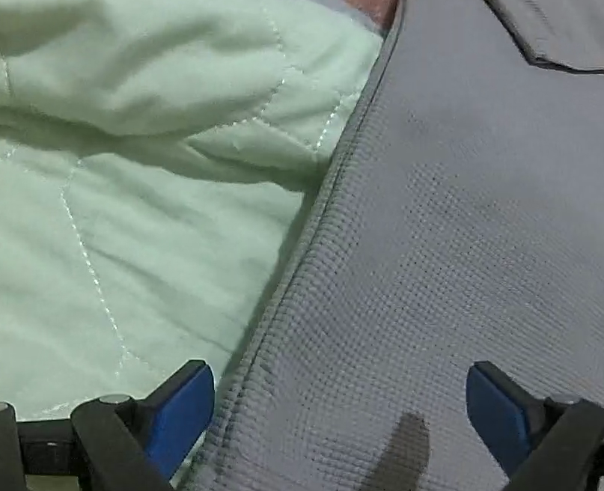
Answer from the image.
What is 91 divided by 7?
13
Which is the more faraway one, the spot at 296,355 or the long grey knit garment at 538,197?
the long grey knit garment at 538,197
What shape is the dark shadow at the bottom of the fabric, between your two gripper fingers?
It is a narrow, elongated shape with a rounded top.
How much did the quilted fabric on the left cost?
I can't tell from the photo.
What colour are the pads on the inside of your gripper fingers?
Dark blue
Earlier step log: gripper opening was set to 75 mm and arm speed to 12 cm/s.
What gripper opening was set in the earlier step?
75 mm
